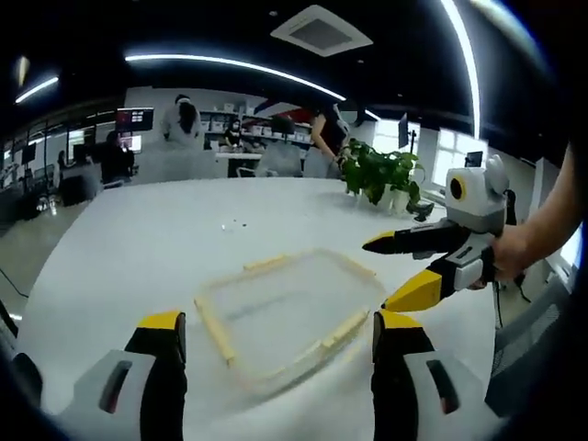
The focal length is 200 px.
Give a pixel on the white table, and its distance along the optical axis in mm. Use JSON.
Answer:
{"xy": [138, 248], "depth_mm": 293}

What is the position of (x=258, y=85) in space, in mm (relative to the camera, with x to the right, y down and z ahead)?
(-860, -3848, 4423)

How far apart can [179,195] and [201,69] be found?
474.3cm

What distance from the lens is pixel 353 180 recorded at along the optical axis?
75.7 cm

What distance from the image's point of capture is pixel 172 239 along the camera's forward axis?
349mm

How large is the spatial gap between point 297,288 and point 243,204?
1.327 ft

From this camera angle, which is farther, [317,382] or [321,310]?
[321,310]

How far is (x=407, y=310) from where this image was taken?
117 mm

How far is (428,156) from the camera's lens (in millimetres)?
4502

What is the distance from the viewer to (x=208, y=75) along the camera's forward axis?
11.702ft

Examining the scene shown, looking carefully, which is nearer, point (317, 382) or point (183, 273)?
point (317, 382)

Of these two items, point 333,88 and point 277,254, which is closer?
point 277,254

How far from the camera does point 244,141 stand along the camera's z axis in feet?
16.285

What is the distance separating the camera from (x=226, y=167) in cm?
280.7

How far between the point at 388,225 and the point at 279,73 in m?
4.300

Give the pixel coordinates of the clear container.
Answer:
(288, 313)

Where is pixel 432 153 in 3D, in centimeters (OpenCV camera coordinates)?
(430.3, -208.4, 440.8)

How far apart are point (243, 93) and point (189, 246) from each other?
5.875 m

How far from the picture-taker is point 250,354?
165 millimetres
